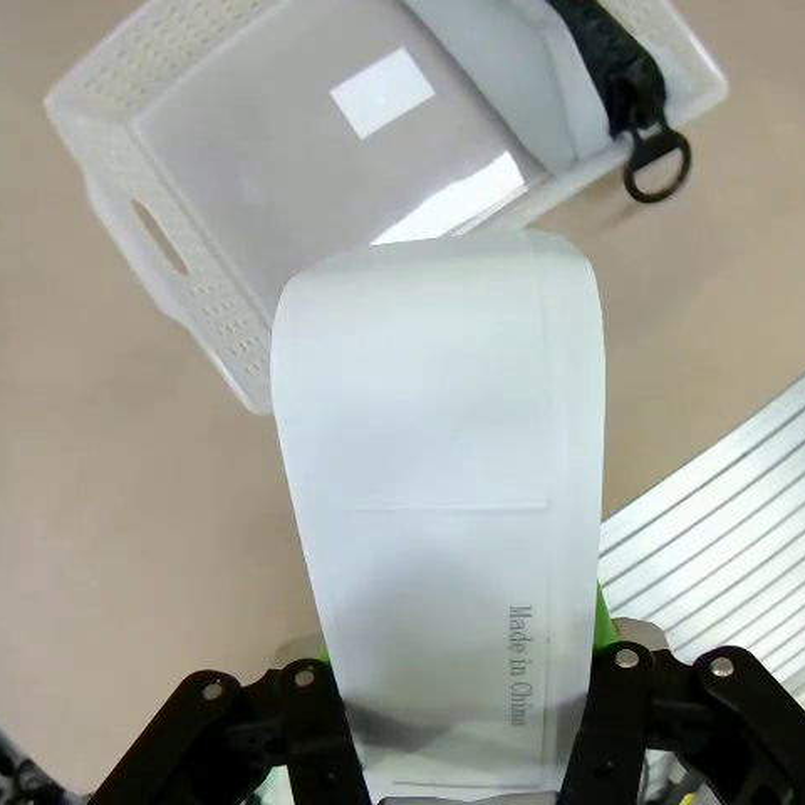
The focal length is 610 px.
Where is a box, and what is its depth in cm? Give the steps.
Position in the image: (440, 503)
Edge pixels: (296, 517), (601, 517)
Apparent size = 601 - 296 = 305 px
Actual size ~ 4.6 cm
Depth = focal length * actual size / apparent size = 610 * 4.6 / 305 = 9.2 cm
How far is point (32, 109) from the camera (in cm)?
32.3
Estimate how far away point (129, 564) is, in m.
0.40
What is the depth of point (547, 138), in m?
0.29
